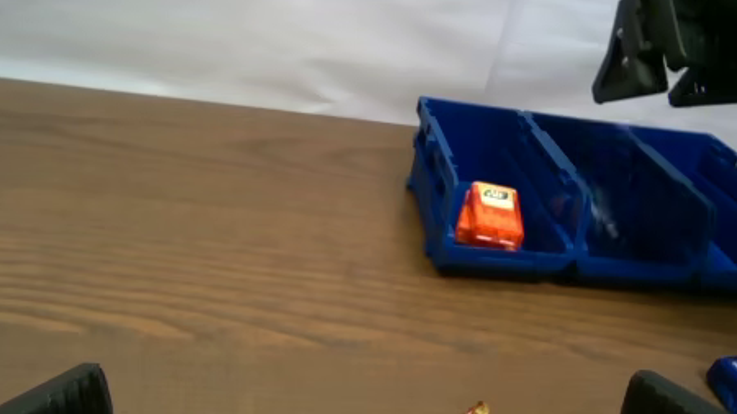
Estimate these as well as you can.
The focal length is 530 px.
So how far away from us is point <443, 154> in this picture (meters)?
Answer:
~0.383 meters
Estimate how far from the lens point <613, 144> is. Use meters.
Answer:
~0.481 meters
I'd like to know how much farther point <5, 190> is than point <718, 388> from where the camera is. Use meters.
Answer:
~0.061 meters
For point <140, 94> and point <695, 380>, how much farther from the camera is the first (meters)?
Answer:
~0.219 meters
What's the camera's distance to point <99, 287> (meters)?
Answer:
~0.332 meters
